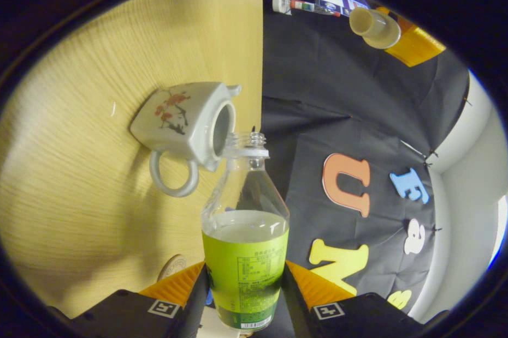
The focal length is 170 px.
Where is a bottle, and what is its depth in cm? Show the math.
Position in the image: (244, 212)
Endpoints: (202, 234), (288, 229)
Span in pixels = √((288 - 202)² + (234 - 229)²) = 86 px
Real span ≈ 5.3 cm
Depth = focal length · real span / span in pixels = 170 · 5.3 / 86 = 10.5 cm
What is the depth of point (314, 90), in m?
0.761
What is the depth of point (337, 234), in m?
0.636
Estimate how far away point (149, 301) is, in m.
0.059
